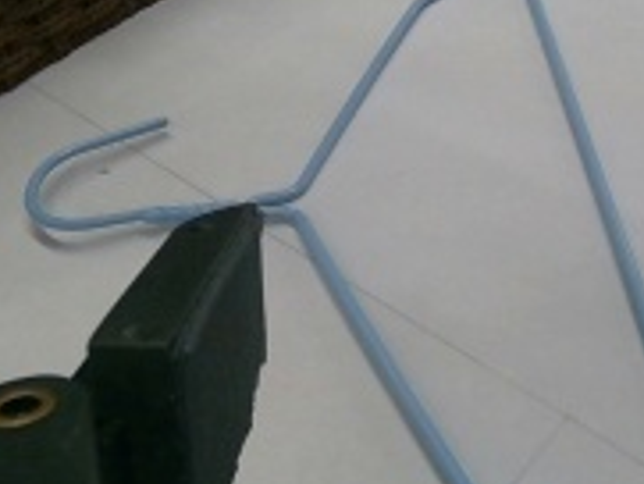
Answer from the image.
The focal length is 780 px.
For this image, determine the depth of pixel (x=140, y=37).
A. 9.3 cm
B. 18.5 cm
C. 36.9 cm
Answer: C
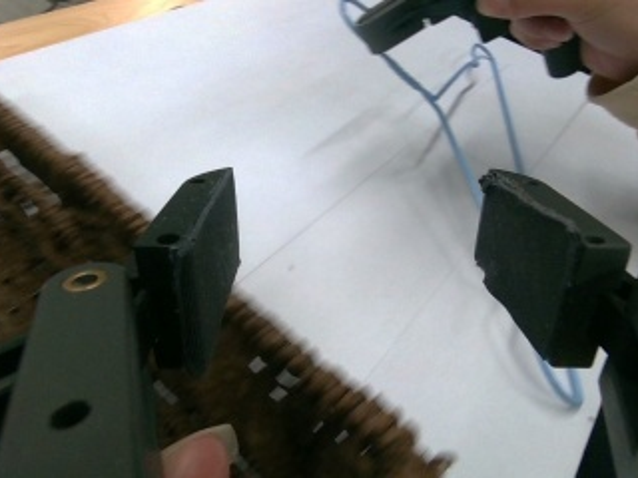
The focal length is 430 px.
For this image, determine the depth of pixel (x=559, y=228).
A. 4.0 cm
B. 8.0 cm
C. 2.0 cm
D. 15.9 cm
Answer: B
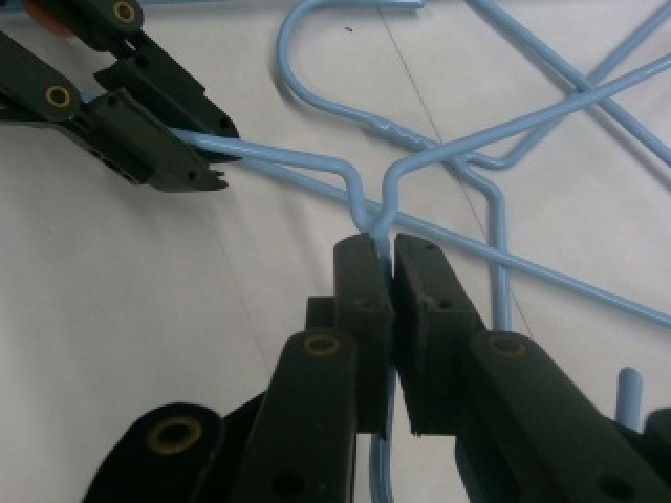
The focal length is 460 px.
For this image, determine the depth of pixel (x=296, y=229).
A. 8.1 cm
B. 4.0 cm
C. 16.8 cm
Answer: C
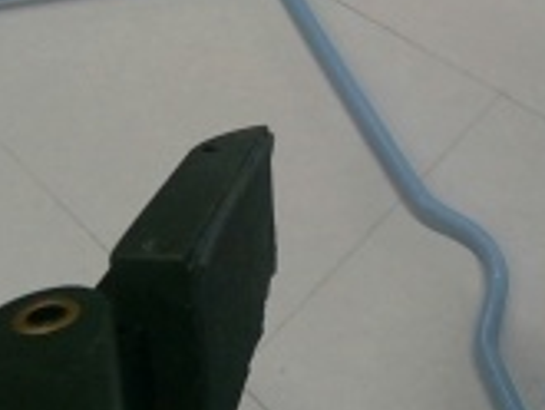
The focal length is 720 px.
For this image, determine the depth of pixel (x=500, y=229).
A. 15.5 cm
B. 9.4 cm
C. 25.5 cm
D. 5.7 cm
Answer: A
